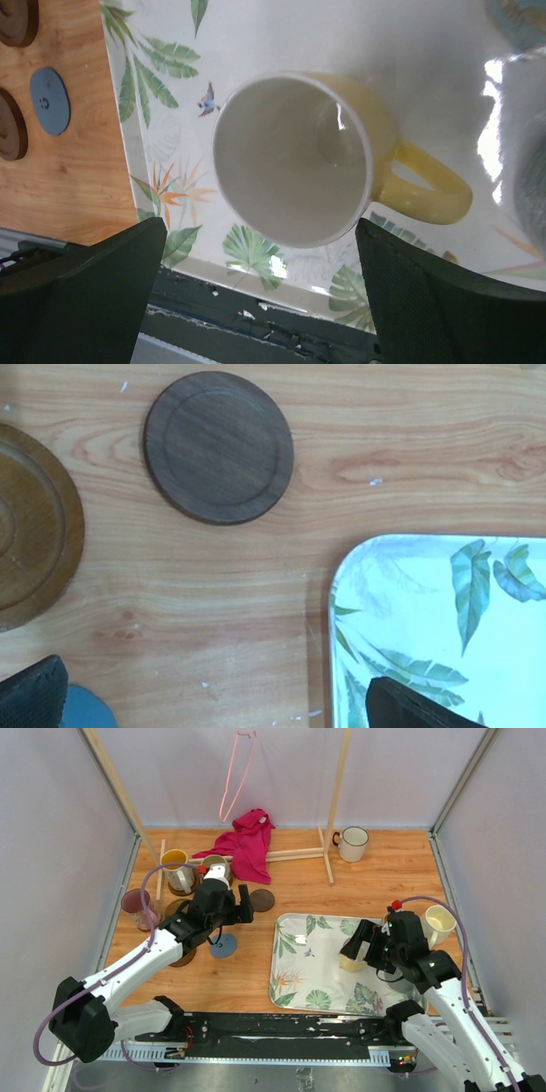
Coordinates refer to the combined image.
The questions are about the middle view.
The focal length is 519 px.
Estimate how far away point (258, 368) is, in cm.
31.3
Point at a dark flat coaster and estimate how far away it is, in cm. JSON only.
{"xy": [219, 447], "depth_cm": 29.7}
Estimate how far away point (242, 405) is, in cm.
30.2
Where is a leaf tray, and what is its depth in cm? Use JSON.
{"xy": [540, 648], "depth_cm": 35.1}
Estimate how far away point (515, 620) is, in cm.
34.7
